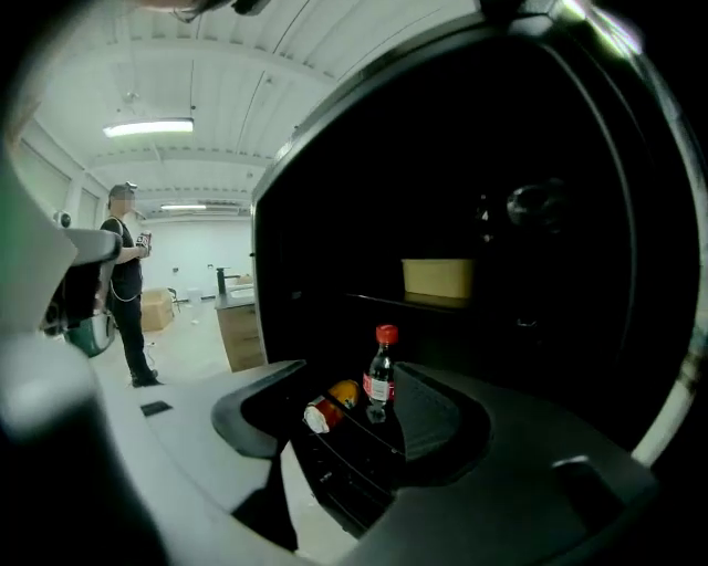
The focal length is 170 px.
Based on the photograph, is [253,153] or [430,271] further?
[253,153]

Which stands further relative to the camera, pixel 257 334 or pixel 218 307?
pixel 257 334

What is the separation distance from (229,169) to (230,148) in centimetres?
85.3

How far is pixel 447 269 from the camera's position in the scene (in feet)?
0.625

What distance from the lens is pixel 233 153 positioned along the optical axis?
2.159m

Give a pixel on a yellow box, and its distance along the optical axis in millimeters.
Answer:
(437, 276), 201 millimeters

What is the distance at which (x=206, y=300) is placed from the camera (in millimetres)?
4613

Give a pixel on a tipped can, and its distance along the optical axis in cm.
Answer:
(322, 416), 25.5 cm

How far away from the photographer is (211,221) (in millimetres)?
4413

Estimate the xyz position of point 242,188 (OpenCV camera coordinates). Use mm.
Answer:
(-2961, -2458, 3648)

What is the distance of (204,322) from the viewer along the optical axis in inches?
103.66

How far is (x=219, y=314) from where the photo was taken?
2.200 feet

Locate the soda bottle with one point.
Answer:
(381,374)

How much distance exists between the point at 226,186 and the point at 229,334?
4602mm

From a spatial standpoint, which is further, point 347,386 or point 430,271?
point 347,386

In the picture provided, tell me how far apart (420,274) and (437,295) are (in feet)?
0.118

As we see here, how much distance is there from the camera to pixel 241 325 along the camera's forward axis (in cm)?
74.5

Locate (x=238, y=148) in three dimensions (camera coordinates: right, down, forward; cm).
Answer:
(-198.6, -227.3, 208.0)

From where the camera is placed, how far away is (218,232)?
461.6cm

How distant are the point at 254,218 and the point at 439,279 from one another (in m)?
0.288
